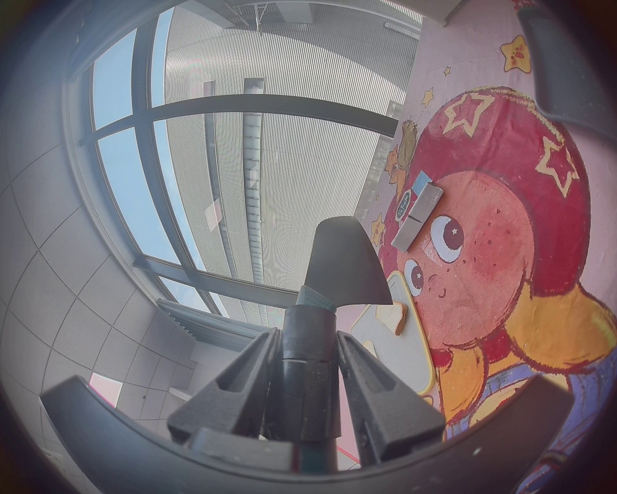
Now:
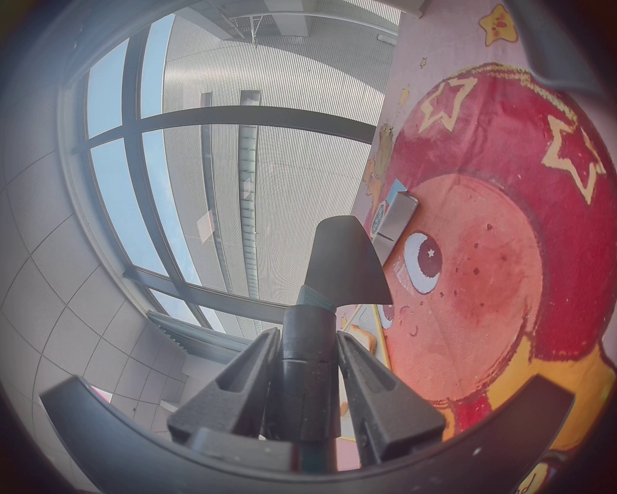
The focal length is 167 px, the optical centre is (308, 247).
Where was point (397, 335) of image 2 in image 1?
[427, 299]
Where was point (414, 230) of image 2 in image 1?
[439, 213]
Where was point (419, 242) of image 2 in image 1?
[444, 223]
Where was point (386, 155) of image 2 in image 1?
[410, 148]
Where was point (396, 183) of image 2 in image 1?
[421, 174]
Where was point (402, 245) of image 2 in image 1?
[428, 226]
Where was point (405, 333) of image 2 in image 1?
[434, 296]
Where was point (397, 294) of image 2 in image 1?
[425, 266]
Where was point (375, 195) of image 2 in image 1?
[400, 184]
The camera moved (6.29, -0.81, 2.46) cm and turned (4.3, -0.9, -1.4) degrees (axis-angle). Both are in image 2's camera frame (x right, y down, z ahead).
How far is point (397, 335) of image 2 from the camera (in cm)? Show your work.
Match in image 1: (427, 299)
Lens distortion: too large to triangulate
Depth ≈ 15.4 cm
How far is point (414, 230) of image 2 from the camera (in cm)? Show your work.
Match in image 1: (439, 213)
Lens distortion: too large to triangulate
Depth ≈ 16.4 cm
